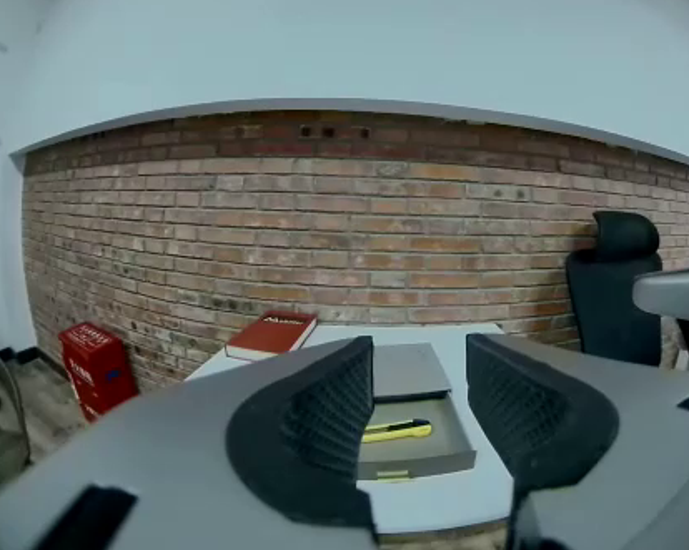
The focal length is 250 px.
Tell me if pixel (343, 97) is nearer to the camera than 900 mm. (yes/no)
yes

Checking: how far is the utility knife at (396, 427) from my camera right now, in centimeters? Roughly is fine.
about 40 cm

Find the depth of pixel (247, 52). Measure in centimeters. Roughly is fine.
about 56 cm

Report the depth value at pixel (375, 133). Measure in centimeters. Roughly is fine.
about 68 cm

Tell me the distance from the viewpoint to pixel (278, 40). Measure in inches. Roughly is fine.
about 21 in

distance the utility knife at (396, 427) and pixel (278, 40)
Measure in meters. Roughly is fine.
about 0.95 m

